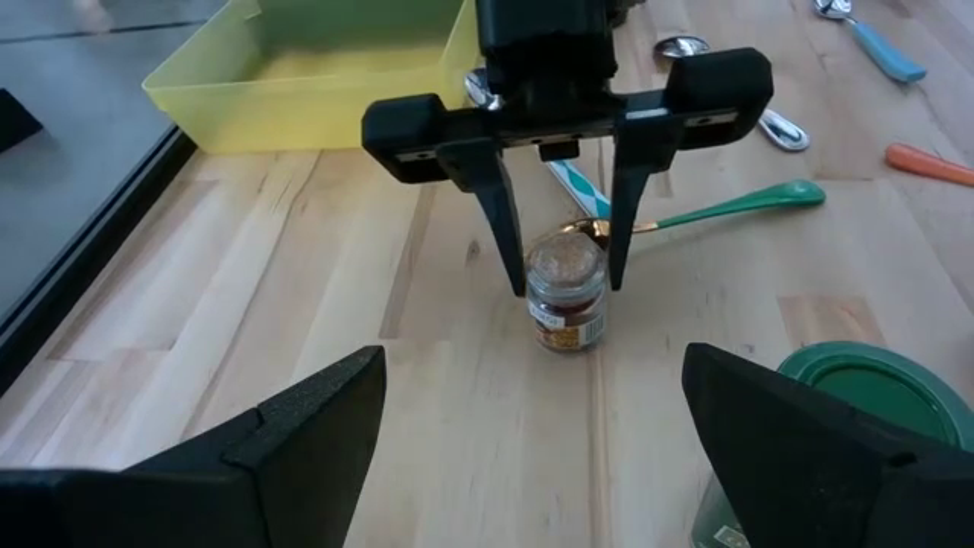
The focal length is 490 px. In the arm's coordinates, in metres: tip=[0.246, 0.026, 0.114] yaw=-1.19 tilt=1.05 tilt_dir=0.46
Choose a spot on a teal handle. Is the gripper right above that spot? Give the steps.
Teal handle: at (901, 69)
Going straight down, the gripper lands at: (561, 519)
Error right in the picture ≈ 0.275 m
Error up in the picture ≈ 0.291 m
Picture right, in the arm's axes = (cos(yaw), sin(yaw)) = (cos(-1.19), sin(-1.19)) = (0.372, -0.928)
Picture up, in the arm's axes = (-sin(yaw), cos(yaw)) = (0.928, 0.372)
Move = error right · picture right + error up · picture up = 0.275 · (0.372, -0.928) + 0.291 · (0.928, 0.372) = (0.372, -0.147) m
Goal = tip + move = (0.246, 0.026) + (0.372, -0.147) = (0.618, -0.121) m
Distance to move = √(0.372² + (-0.147)²) = 0.400 m
Lined up (within 0.02 m)? 0.400 ≥ 0.02, so no
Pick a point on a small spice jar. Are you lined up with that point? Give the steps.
Small spice jar: at (566, 259)
Going straight down, the gripper lands at: (561, 519)
Error right in the picture ≈ 0.013 m
Error up in the picture ≈ 0.094 m
Picture right, in the arm's axes = (cos(yaw), sin(yaw)) = (cos(-1.19), sin(-1.19)) = (0.372, -0.928)
Picture up, in the arm's axes = (-sin(yaw), cos(yaw)) = (0.928, 0.372)
Move = error right · picture right + error up · picture up = 0.013 · (0.372, -0.928) + 0.094 · (0.928, 0.372) = (0.092, 0.023) m
Goal = tip + move = (0.246, 0.026) + (0.092, 0.023) = (0.338, 0.049) m
Distance to move = √(0.092² + 0.023²) = 0.095 m
Lined up (within 0.02 m)? 0.095 ≥ 0.02, so no
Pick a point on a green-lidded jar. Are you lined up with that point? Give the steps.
Green-lidded jar: at (863, 373)
Going straight down, the gripper lands at: (561, 519)
Error right in the picture ≈ 0.081 m
Error up in the picture ≈ 0.005 m
Picture right, in the arm's axes = (cos(yaw), sin(yaw)) = (cos(-1.19), sin(-1.19)) = (0.372, -0.928)
Picture up, in the arm's axes = (-sin(yaw), cos(yaw)) = (0.928, 0.372)
Move = error right · picture right + error up · picture up = 0.081 · (0.372, -0.928) + 0.005 · (0.928, 0.372) = (0.035, -0.073) m
Goal = tip + move = (0.246, 0.026) + (0.035, -0.073) = (0.281, -0.047) m
Distance to move = √(0.035² + (-0.073)²) = 0.081 m
Lined up (within 0.02 m)? 0.081 ≥ 0.02, so no
